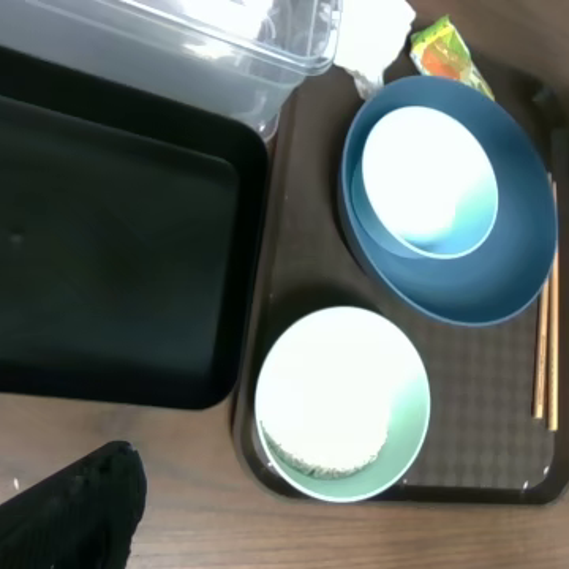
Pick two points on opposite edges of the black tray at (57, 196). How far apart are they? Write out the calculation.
True size ≈ 18.9 cm
Edge pixels: (31, 393), (60, 67)
Size in pixels = √((60 - 31)² + (393 - 67)²) = 327 px
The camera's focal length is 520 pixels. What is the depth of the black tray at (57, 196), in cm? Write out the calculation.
Distance from the camera = focal length × true size / size in pixels = 520 × 18.9 / 327 = 30.1 cm
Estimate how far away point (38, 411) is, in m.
0.287
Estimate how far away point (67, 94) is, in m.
0.311
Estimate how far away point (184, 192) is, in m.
0.349
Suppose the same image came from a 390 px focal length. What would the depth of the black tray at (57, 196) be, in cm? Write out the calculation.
Distance from the camera = focal length × true size / size in pixels = 390 × 18.9 / 327 = 22.5 cm
